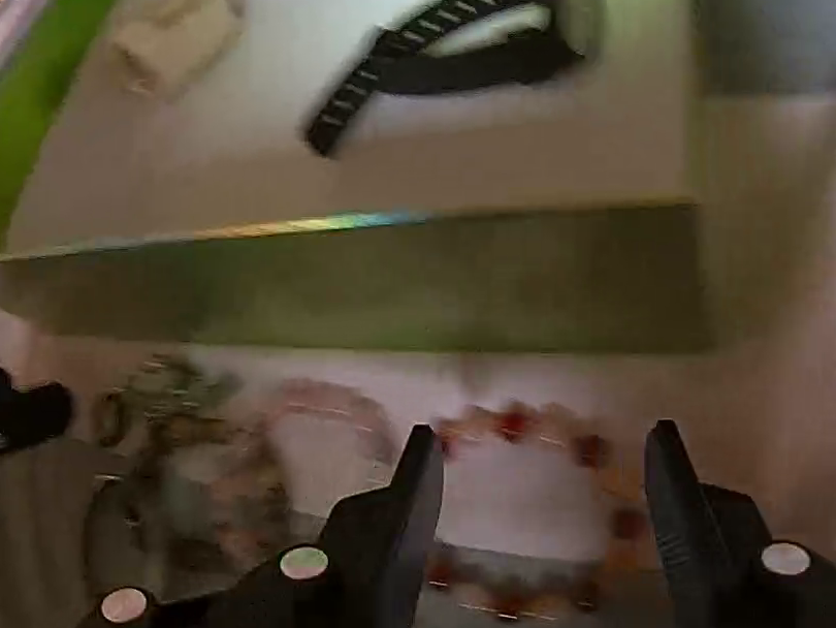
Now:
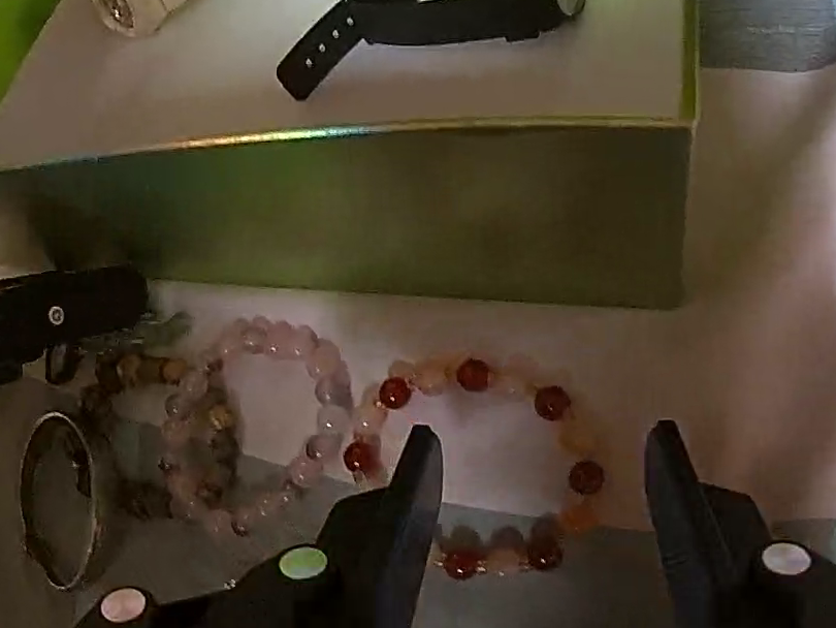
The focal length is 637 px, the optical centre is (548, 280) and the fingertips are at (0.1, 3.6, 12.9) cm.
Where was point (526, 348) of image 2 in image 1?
[563, 398]
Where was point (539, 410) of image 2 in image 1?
[578, 459]
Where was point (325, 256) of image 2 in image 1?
[361, 318]
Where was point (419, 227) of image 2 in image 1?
[449, 288]
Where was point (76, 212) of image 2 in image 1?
[113, 282]
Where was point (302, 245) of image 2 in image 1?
[338, 308]
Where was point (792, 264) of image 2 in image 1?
[820, 297]
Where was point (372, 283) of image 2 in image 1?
[409, 341]
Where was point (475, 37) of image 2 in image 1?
[491, 82]
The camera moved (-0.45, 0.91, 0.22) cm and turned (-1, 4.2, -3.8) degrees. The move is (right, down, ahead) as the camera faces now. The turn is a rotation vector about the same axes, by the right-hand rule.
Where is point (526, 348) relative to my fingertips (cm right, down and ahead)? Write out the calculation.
Same point in image 1: (563, 398)
Lens distortion: small
Without the rotation = (563, 398) rotated by (1, -4.2, 3.8) degrees = (509, 386)
Disparity in y = 386 - 348 = 38 px
Pixels from centre = 386 - 280 = 106 px
Depth = (focal length * move down - pixels from centre * move ahead) / disparity = (637 * 0.91 - 106 * 0.22) / 38 = (579.67 - 23.32) / 38 = 556.35 / 38 = 14.6 cm
Right of the camera = (x - centre x) * depth / focal length = (526 - 548) * 14.6 / 637 = -0.5 cm
Down from the camera = (y - centre y) * depth / focal length = (348 - 280) * 14.6 / 637 = 1.6 cm
Offset = (right, down, depth) - fingertips = (-0.5, 1.6, 14.6) - (0.1, 3.6, 12.9) = (-0.6, -2.0, 1.7) cm
Would closing now pinch that exact spot? no
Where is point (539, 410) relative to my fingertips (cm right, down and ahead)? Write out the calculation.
Same point in image 1: (578, 459)
Lens distortion: small
Without the rotation = (578, 459) rotated by (1, -4.2, 3.8) degrees = (520, 447)
Disparity in y = 447 - 410 = 37 px
Pixels from centre = 447 - 280 = 167 px
Depth = (focal length * move down - pixels from centre * move ahead) / disparity = (637 * 0.91 - 167 * 0.22) / 37 = (579.67 - 36.74) / 37 = 542.93 / 37 = 14.7 cm
Right of the camera = (x - centre x) * depth / focal length = (539 - 548) * 14.7 / 637 = -0.2 cm
Down from the camera = (y - centre y) * depth / focal length = (410 - 280) * 14.7 / 637 = 3.0 cm
Offset = (right, down, depth) - fingertips = (-0.2, 3.0, 14.7) - (0.1, 3.6, 12.9) = (-0.3, -0.6, 1.8) cm
Would closing now pinch that exact spot? no
